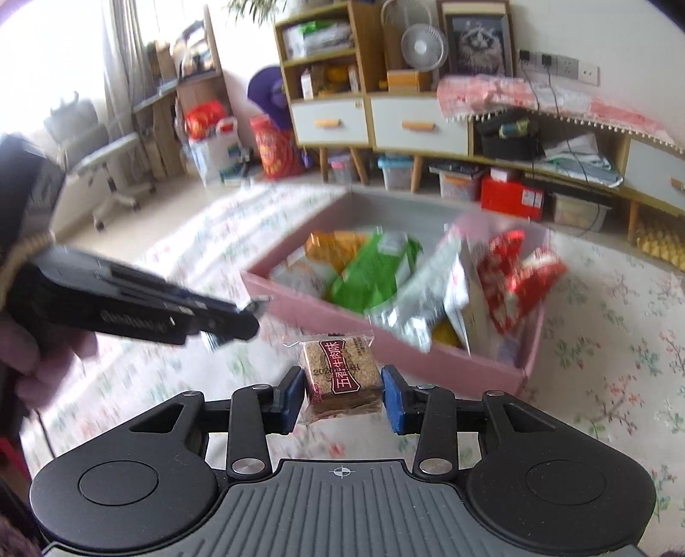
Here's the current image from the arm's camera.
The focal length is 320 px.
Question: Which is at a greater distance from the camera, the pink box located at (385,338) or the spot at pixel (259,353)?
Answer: The spot at pixel (259,353).

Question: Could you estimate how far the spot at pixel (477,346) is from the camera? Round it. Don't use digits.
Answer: Eight inches.

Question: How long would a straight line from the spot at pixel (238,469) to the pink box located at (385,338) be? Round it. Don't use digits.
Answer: Seven inches.

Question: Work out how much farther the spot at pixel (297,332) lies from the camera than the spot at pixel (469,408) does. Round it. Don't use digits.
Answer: Eight inches.

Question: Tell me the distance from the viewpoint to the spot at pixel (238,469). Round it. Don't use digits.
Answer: Two inches.

